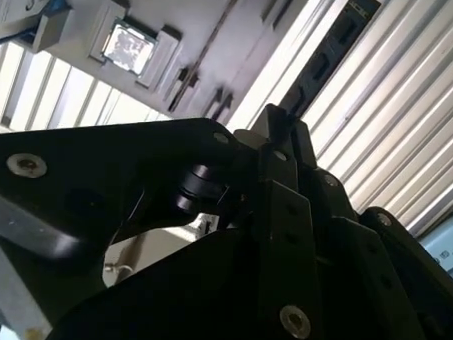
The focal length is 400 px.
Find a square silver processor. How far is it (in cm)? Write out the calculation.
Location: (128, 50)
Edge pixels: (108, 38), (149, 58)
Apparent span = sqrt((149 - 108)**2 + (58 - 38)**2) = 46 px
Real span ~ 3.6 cm
Depth = focal length * real span / apparent span = 400 * 3.6 / 46 = 31.3 cm
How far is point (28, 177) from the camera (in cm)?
7.1
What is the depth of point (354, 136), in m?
0.381
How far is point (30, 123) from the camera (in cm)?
37.7
